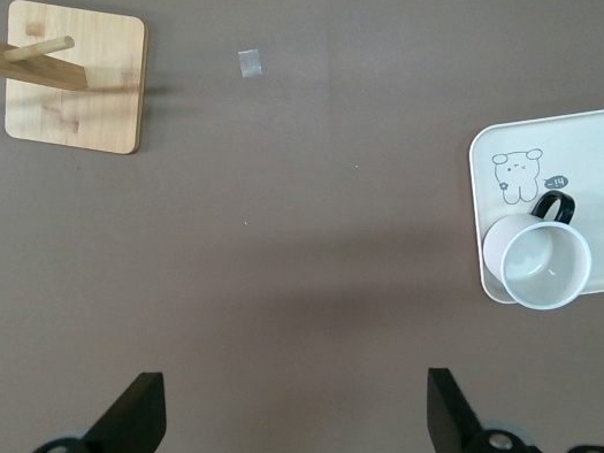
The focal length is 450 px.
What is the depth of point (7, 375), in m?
0.594
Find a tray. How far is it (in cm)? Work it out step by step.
Pixel: (597, 155)
Edges: (577, 114), (598, 291)
Span in pixels = √((598 − 577)² + (291 − 114)²) = 178 px
True span ≈ 22.0 cm
Distance = focal length × true span / span in pixels = 450 × 22.0 / 178 = 55.6 cm
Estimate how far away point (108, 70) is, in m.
0.526
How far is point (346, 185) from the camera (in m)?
0.542
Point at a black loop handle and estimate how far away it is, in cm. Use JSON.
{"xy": [549, 198], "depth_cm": 51.1}
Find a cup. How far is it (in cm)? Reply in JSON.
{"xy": [538, 258], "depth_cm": 54.6}
